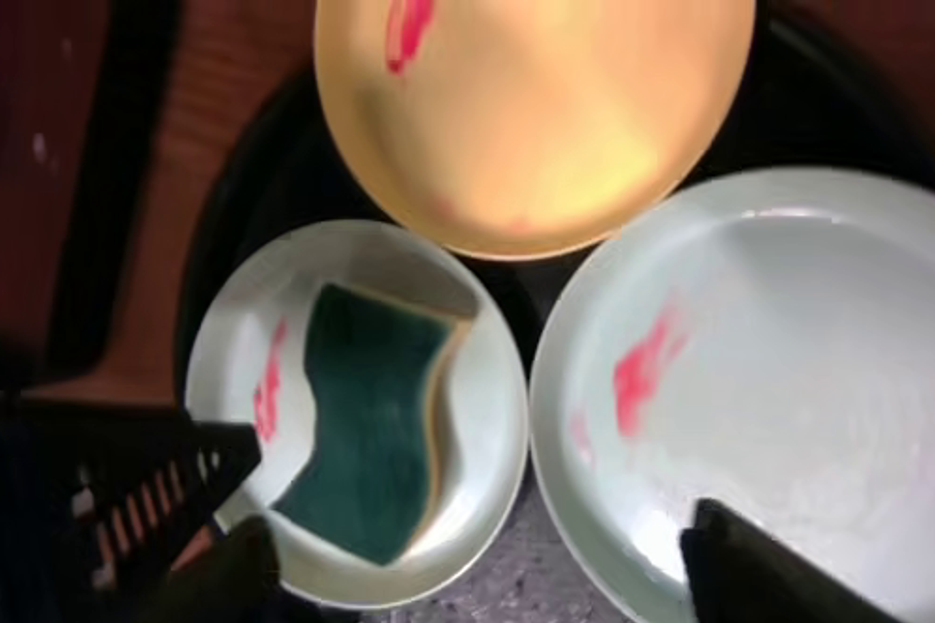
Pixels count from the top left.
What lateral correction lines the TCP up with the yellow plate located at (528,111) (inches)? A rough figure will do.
1 in to the right.
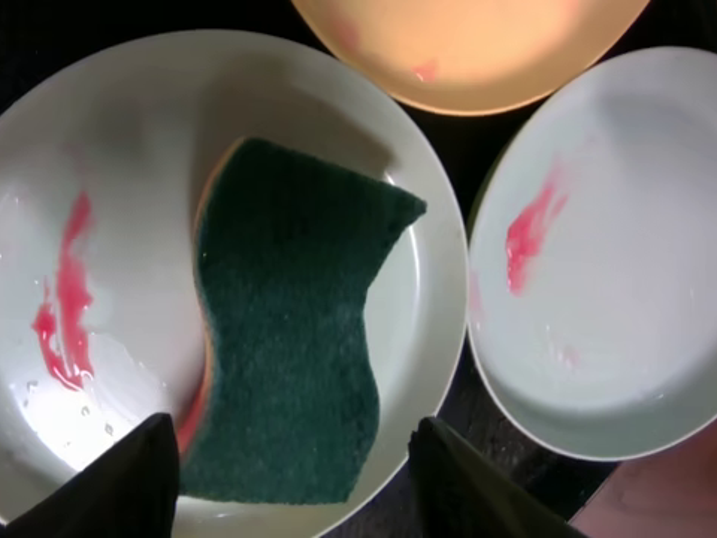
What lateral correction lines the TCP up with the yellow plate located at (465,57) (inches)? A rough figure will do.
3 in to the right.
